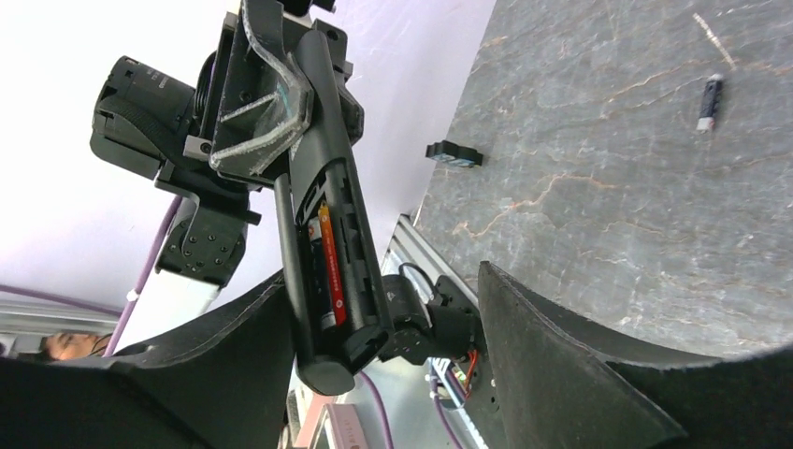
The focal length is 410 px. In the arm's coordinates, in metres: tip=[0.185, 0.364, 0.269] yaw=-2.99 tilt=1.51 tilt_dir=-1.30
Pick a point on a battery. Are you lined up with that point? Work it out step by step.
Battery: pixel (315, 229)
Spot straight below the gripper: (390, 272)
Gap right in the image ~ 0.007 m, after correcting for the viewing angle (in raw pixels, the point is left of the landing spot)
Gap up in the image ~ 0.006 m
Image right, in the arm's axes = (cos(yaw), sin(yaw)) = (cos(-2.99), sin(-2.99)) = (-0.989, -0.151)
Image up, in the arm's axes = (-sin(yaw), cos(yaw)) = (0.151, -0.989)
Move = gap right * image right + gap up * image up = 0.007 * (-0.989, -0.151) + 0.006 * (0.151, -0.989) = (-0.006, -0.007) m
Target = tip + move = (0.185, 0.364) + (-0.006, -0.007) = (0.179, 0.357) m
Length of the move = sqrt((-0.006)**2 + (-0.007)**2) = 0.009 m
Lined up (within 0.02 m)? 0.009 < 0.02, so yes
